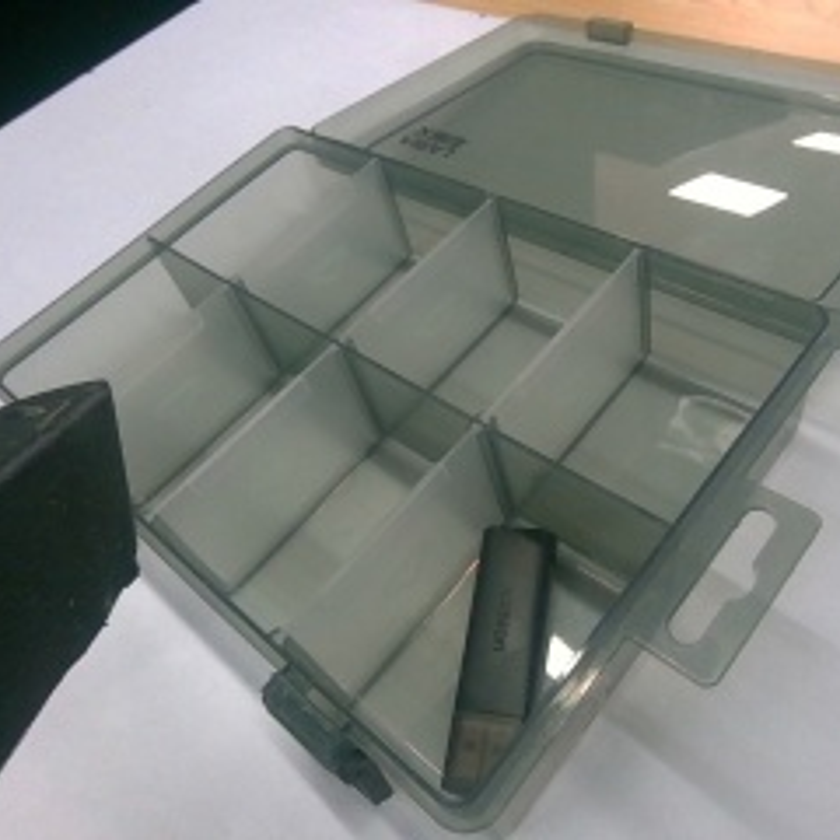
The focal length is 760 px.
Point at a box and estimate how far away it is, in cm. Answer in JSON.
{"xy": [411, 439], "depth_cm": 20.9}
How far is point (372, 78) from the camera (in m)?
0.363
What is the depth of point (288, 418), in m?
0.191
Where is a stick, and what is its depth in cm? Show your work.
Location: (502, 656)
Opposite edges: (462, 656), (538, 668)
Size in pixels = sqrt((538 - 462)**2 + (668 - 656)**2) = 77 px
Real size ~ 1.7 cm
Distance from the camera = focal length * real size / size in pixels = 760 * 1.7 / 77 = 16.8 cm
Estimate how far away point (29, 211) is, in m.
0.358
